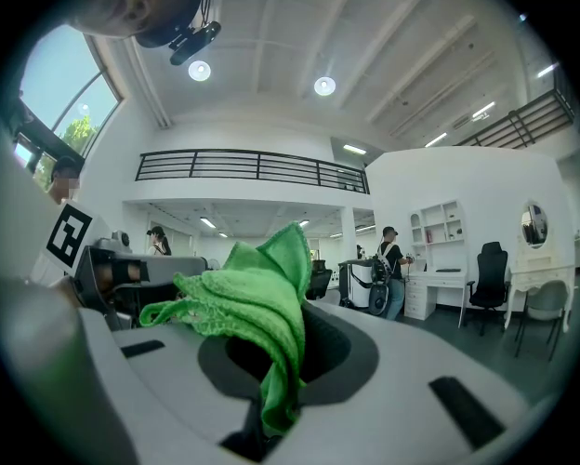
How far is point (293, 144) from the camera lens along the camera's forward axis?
3.337 m

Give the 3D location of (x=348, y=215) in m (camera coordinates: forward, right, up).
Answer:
(3.134, 1.361, 0.403)

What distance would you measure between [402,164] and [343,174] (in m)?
1.560

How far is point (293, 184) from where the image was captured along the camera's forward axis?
9.458ft

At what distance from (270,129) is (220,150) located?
145.8 centimetres

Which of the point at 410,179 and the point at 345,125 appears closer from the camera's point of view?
the point at 410,179

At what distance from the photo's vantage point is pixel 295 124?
3.315 m

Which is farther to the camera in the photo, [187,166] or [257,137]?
[257,137]

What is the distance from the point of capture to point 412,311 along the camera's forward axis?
5.386 feet

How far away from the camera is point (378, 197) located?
309.2 centimetres

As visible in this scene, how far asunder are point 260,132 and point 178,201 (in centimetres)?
255.9

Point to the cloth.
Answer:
(257,301)

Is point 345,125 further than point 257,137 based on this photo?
Yes

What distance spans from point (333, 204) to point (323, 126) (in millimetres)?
2523

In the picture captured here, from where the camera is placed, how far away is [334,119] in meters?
3.660

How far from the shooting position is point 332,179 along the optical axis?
3.416 metres

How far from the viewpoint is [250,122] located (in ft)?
10.130

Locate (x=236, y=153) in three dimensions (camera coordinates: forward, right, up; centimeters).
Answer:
(280.8, -120.4, 176.6)
